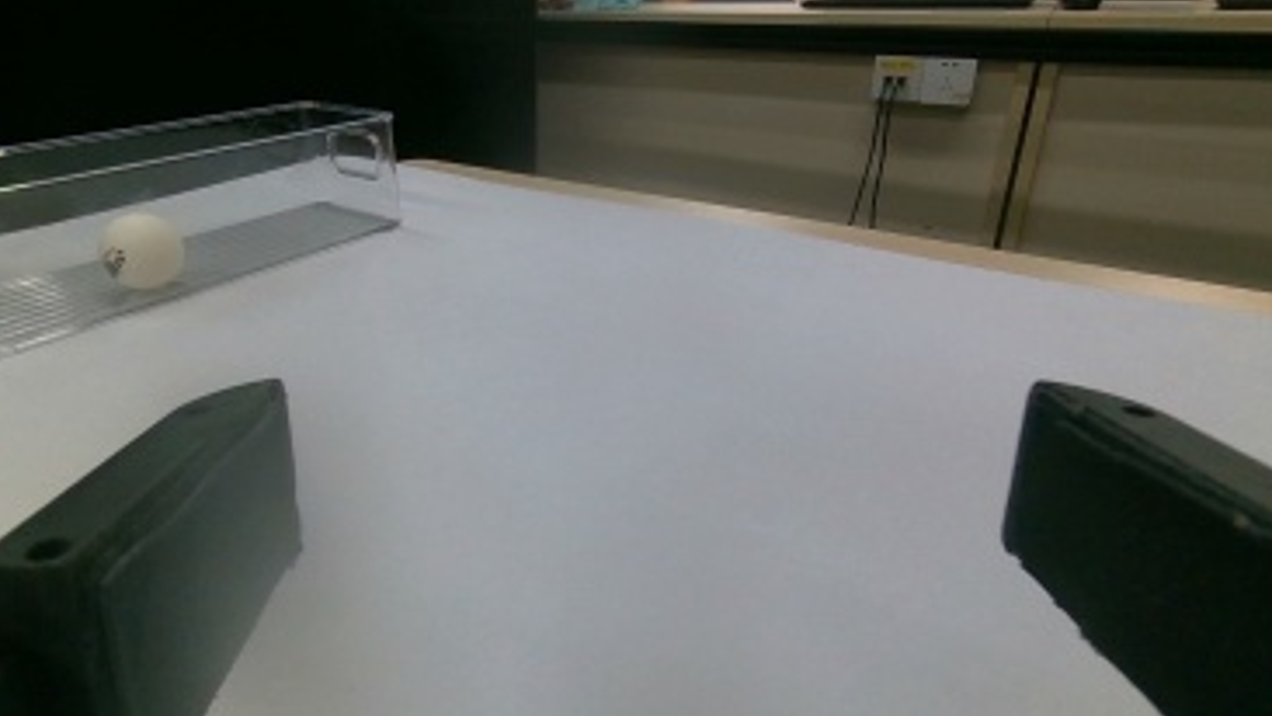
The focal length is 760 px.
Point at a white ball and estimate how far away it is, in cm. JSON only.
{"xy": [144, 251], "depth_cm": 37.9}
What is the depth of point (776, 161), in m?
1.633
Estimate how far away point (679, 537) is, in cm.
22.6
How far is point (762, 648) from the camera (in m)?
0.188
